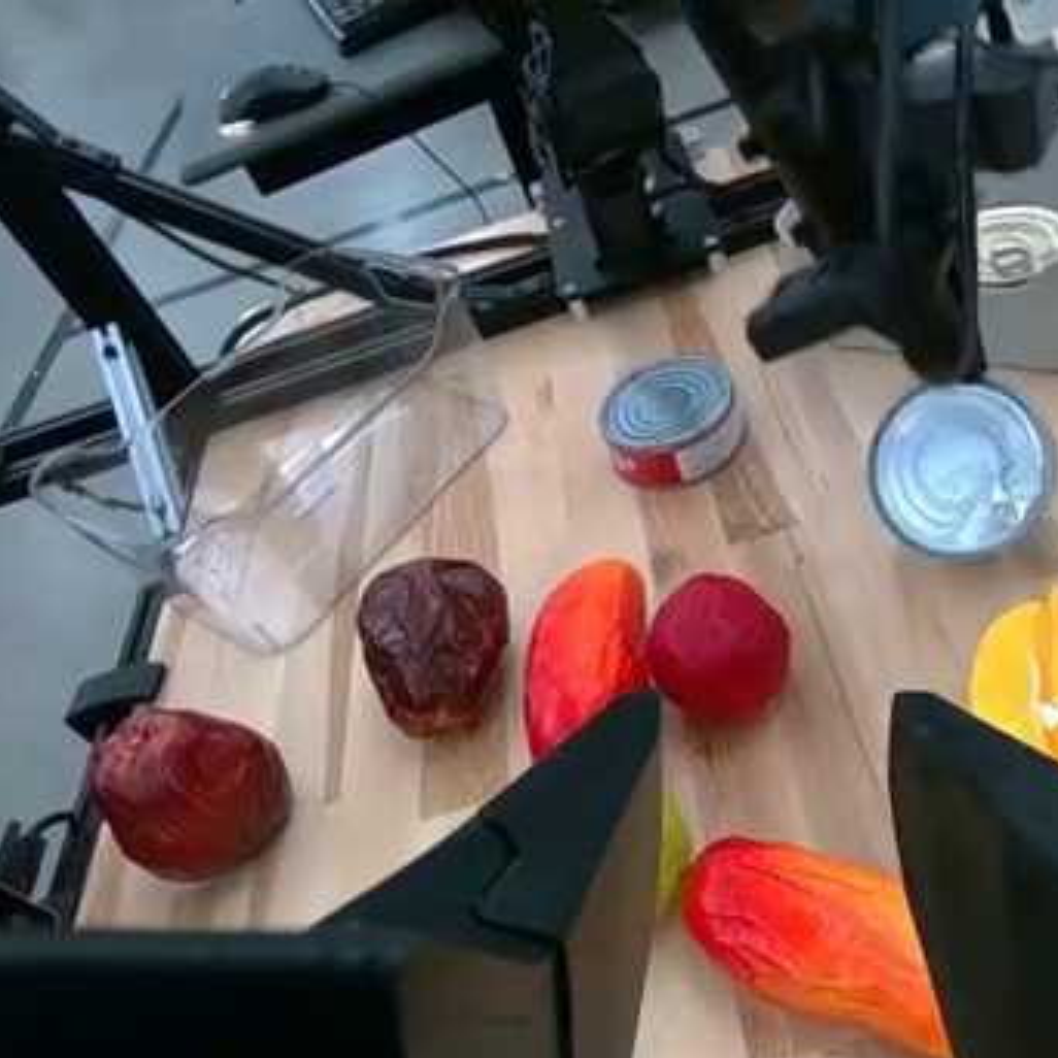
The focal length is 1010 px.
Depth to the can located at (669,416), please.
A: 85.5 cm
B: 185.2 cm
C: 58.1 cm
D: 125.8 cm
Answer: C
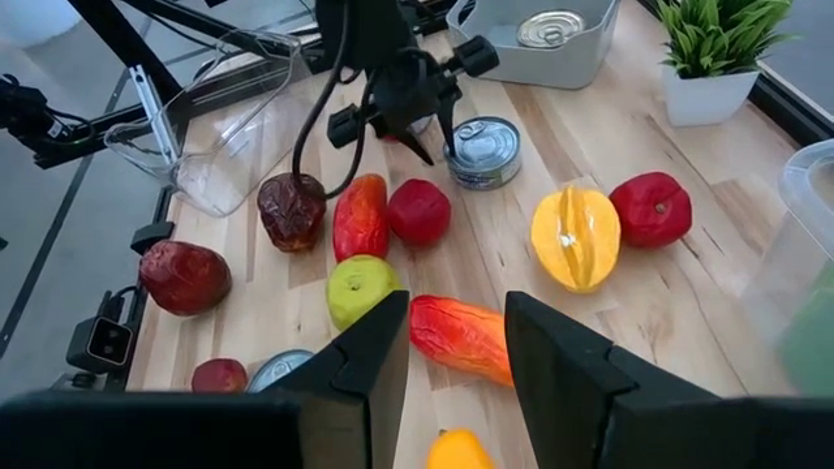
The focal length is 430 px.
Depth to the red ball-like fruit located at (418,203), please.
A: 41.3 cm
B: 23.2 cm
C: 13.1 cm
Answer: A
